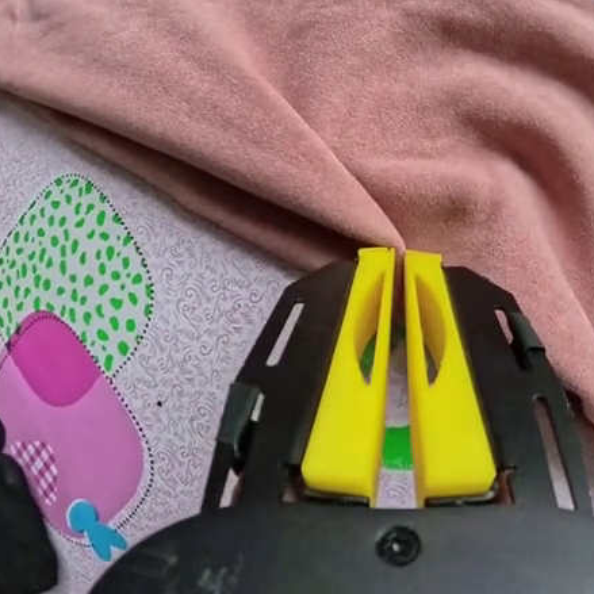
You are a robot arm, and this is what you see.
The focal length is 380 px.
### What depth does the camera see the spot at column 108, row 372 at in centimeters? No need to be exact. Format: JSON
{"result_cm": 23}

### What depth does the camera see the spot at column 361, row 42 at in centimeters? No need to be exact. Format: JSON
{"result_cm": 20}

### What depth does the camera see the spot at column 167, row 103 at in centimeters? No need to be exact. Format: JSON
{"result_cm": 21}

### What depth does the camera see the spot at column 165, row 297 at in centimeters? No need to be exact. Format: JSON
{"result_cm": 23}

### What depth does the camera see the spot at column 227, row 188 at in centimeters? No need to be exact. Format: JSON
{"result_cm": 21}

